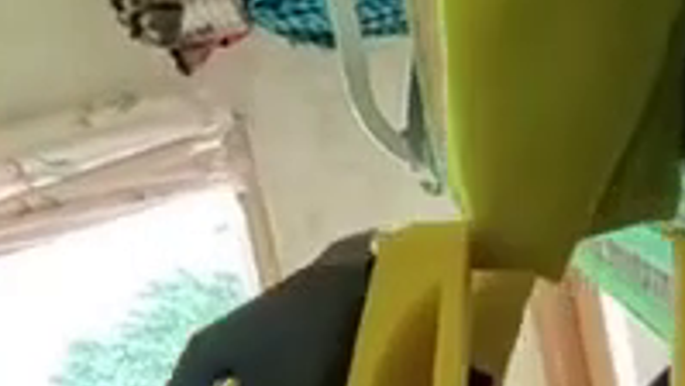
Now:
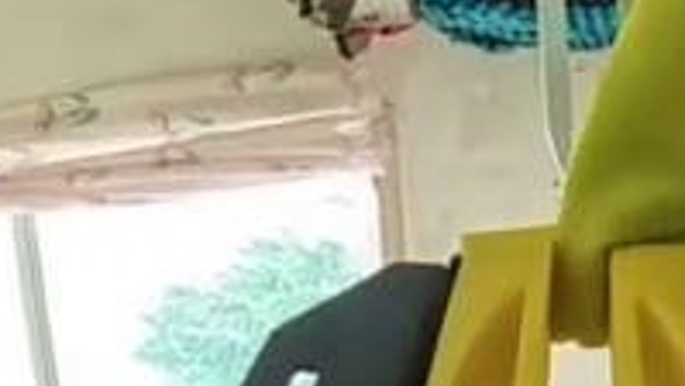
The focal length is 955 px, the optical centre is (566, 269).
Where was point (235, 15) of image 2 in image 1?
[73, 49]
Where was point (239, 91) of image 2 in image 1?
[87, 126]
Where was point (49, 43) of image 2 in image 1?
out of view
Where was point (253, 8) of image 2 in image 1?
[89, 40]
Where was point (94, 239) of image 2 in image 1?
out of view
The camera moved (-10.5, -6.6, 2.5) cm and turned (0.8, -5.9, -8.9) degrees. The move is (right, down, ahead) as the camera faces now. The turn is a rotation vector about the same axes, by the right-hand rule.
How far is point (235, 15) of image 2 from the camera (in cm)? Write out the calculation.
Same point in image 1: (73, 49)
Lens distortion: too large to triangulate
Depth by eye ~ 355.2 cm
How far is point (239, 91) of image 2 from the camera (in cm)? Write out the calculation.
Same point in image 1: (87, 126)
Lens distortion: too large to triangulate
Depth by eye ~ 357.0 cm
